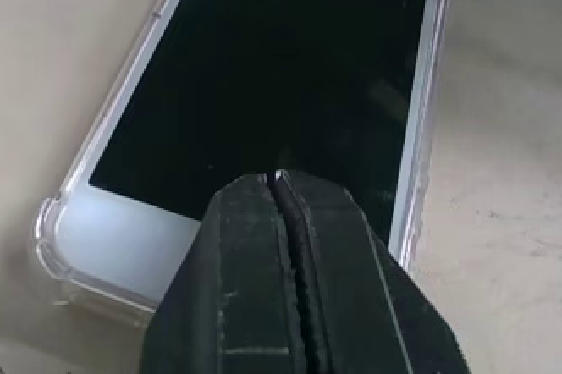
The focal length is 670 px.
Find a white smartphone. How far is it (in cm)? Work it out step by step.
Position in the image: (285, 53)
Endpoints: (136, 48), (419, 205)
Size in the image = sqrt((419 - 136)^2 + (205 - 48)^2) = 324 px
Actual size: about 6.2 cm
Distance = focal length * actual size / size in the image = 670 * 6.2 / 324 = 12.8 cm
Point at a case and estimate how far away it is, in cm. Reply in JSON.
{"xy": [63, 285], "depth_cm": 10.4}
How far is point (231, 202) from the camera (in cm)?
8.6
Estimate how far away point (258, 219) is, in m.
0.080
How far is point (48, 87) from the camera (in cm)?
12.4
